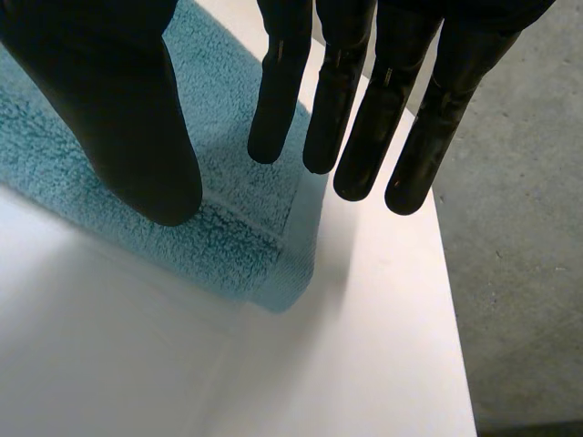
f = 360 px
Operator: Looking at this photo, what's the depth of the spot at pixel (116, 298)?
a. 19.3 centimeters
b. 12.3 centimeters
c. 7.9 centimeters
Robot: b
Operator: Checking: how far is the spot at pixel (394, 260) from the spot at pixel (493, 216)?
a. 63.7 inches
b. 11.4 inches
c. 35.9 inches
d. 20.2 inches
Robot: d
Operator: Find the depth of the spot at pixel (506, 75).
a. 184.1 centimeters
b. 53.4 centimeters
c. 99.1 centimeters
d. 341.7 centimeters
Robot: b
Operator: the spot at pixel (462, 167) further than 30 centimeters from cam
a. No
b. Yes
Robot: b
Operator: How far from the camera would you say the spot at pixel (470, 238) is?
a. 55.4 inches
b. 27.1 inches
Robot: b
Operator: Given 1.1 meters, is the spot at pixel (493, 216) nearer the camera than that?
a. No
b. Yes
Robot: b
